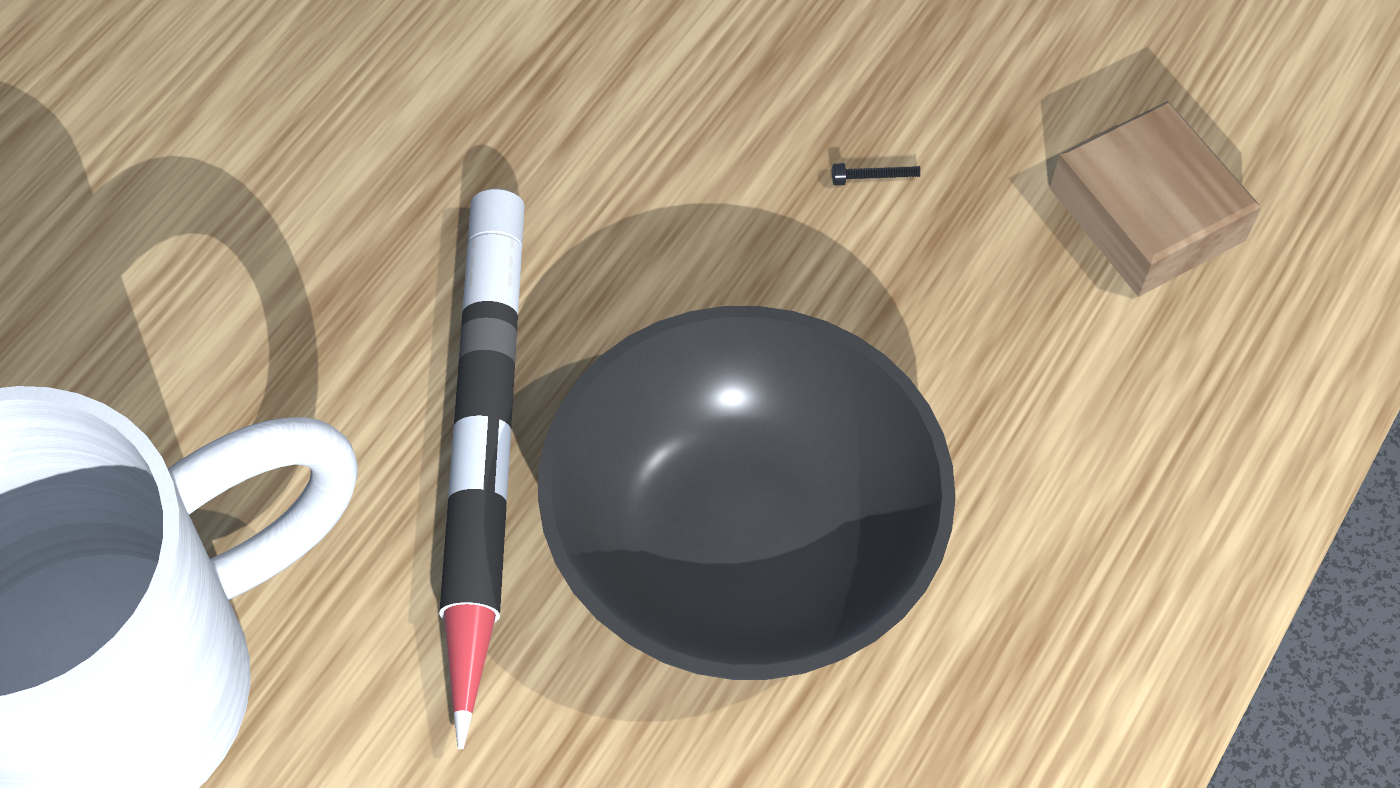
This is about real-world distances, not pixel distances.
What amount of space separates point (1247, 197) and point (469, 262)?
19.4 cm

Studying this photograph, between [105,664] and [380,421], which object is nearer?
[105,664]

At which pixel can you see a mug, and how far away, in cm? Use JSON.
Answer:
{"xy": [101, 571], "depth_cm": 45.2}

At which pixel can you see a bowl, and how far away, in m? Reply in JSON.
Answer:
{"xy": [746, 492], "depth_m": 0.465}

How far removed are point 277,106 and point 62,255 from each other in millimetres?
68

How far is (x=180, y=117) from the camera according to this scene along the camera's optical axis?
1.709 feet

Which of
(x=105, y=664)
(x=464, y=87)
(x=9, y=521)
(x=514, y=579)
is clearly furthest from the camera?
(x=464, y=87)

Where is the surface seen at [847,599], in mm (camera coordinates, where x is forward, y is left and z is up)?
(448, -33, -46)

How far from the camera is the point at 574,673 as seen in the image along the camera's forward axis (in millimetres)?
446

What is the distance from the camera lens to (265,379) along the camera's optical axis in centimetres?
48.2

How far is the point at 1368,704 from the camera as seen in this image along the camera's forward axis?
1111 mm

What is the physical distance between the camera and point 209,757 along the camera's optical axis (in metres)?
0.427

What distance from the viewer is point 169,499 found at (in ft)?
1.250

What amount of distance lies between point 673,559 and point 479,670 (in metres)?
0.052

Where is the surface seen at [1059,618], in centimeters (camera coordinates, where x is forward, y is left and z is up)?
(45.5, -8.2, -5.2)

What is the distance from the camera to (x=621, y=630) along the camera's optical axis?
1.379 feet

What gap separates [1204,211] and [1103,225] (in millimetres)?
25

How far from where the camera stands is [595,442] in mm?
456

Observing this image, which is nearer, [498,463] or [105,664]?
[105,664]
